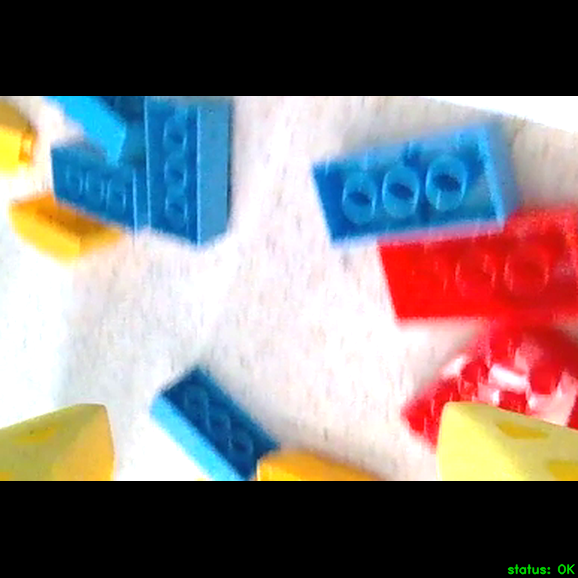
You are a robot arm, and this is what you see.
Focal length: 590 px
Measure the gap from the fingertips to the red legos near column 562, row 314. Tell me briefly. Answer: The distance from the fingertips to the red legos near column 562, row 314 is 12.0 cm.
